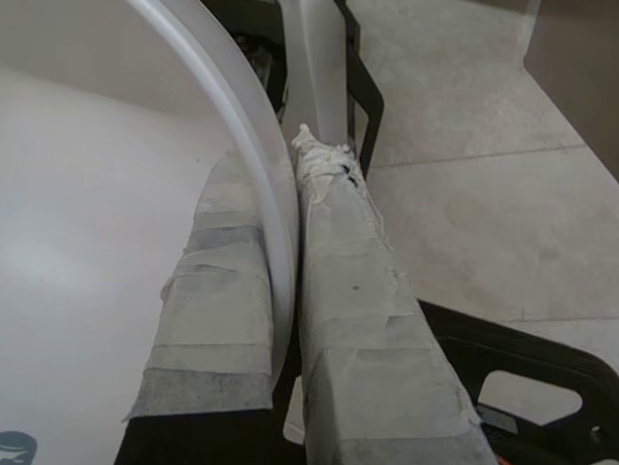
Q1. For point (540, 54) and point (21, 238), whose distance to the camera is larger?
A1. point (540, 54)

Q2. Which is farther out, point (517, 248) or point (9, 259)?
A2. point (517, 248)

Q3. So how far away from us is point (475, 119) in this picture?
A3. about 115.0 cm

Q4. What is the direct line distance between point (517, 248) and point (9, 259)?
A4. about 116.8 cm

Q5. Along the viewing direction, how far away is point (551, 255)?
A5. about 123.5 cm

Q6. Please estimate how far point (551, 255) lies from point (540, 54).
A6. about 41.9 cm

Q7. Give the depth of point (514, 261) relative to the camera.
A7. about 124.8 cm

